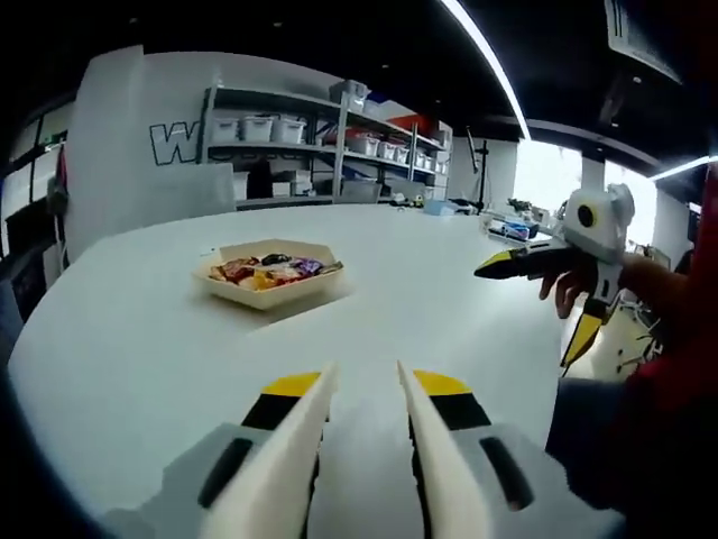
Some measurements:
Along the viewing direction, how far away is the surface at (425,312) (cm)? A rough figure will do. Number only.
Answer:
29
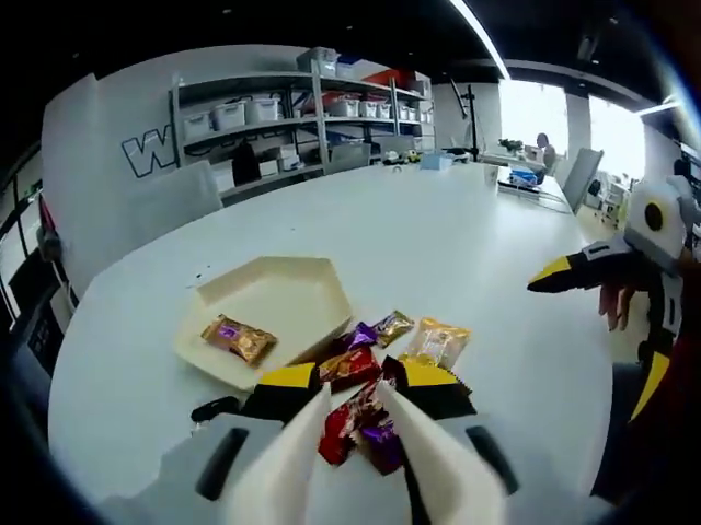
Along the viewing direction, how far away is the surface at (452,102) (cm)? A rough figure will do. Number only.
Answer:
399
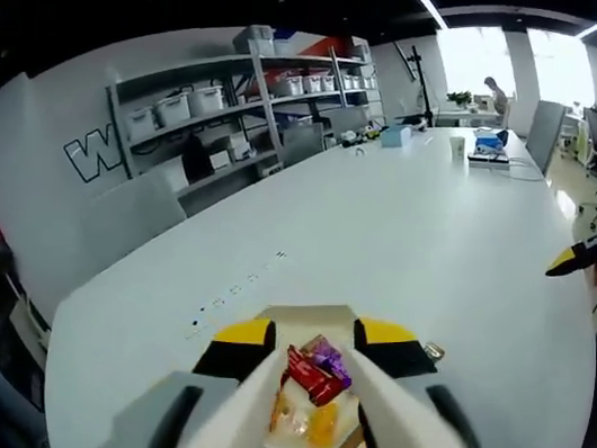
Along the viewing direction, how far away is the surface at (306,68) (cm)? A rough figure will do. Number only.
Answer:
311
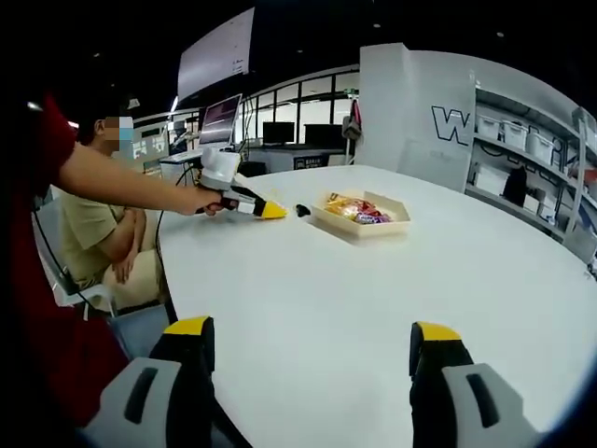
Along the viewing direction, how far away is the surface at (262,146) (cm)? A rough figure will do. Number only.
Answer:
257
